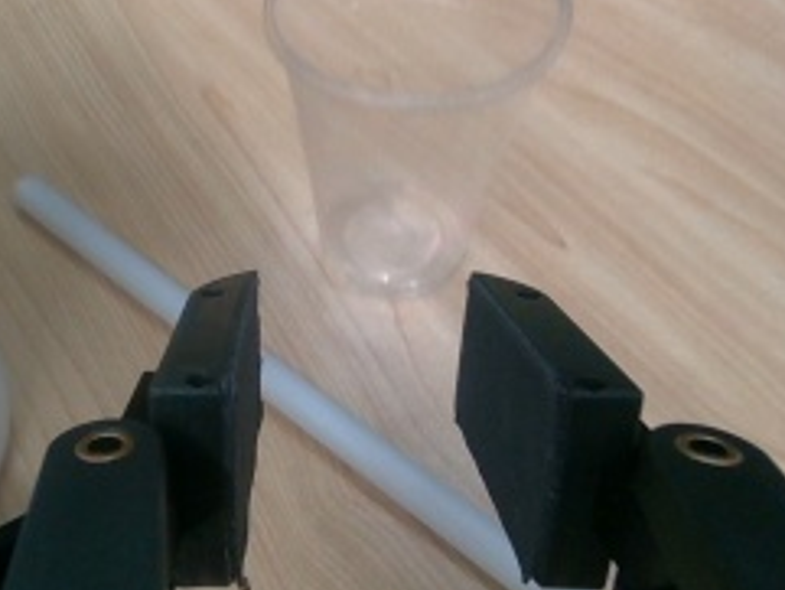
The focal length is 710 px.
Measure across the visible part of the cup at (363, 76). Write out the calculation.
True size ≈ 6.2 cm
Edges: (268, 32), (504, 142)
Size in pixels = √((504 - 268)² + (142 - 32)²) = 260 px
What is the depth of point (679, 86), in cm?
27.3
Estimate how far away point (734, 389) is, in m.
0.21
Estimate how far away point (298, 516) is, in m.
0.20
